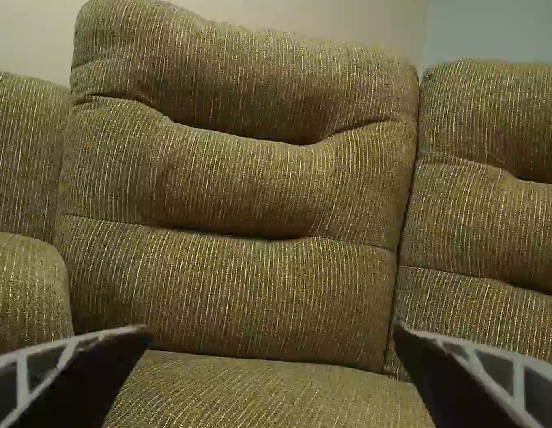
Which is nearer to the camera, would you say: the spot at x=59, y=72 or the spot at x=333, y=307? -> The spot at x=333, y=307.
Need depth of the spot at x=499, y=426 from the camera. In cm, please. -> Roughly 7.5 centimeters.
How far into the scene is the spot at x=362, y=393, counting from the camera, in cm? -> Roughly 53.5 centimeters.
